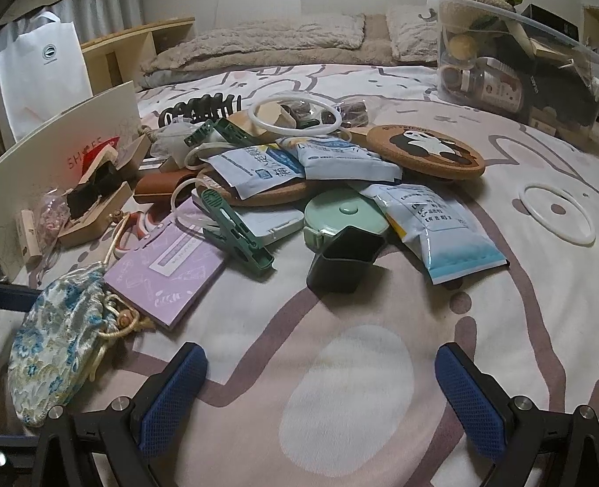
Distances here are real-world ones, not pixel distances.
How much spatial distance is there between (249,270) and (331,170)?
0.071m

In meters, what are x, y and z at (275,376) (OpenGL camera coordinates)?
(-0.010, -0.049, -0.093)

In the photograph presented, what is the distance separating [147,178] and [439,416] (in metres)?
0.242

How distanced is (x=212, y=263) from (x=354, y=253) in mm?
74

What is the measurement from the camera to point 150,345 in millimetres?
108

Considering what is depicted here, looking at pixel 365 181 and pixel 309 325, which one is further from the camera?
pixel 365 181

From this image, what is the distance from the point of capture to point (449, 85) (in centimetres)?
37.6

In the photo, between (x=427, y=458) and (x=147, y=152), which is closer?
(x=427, y=458)

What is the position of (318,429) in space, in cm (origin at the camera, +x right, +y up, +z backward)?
(0.5, -6.1, -7.5)

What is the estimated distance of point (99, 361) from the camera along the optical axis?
9.6cm

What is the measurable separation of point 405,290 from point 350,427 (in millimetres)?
66

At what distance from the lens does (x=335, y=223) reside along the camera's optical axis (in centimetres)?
14.2

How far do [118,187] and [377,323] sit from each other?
10.18 inches

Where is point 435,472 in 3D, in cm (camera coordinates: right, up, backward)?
(4.2, -7.2, -5.4)

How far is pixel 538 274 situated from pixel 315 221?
0.434 feet

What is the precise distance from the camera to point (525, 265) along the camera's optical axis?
0.374 feet

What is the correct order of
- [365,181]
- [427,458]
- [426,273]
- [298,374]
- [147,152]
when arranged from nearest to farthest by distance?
[427,458] < [298,374] < [426,273] < [365,181] < [147,152]

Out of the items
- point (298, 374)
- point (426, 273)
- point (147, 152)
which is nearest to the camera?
point (298, 374)

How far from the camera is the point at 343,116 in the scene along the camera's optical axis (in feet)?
0.761

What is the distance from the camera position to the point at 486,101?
343 mm

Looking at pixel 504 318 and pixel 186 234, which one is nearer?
pixel 504 318

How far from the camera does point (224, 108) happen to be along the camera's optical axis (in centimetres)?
26.3

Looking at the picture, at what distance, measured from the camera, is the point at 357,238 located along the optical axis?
0.116 meters
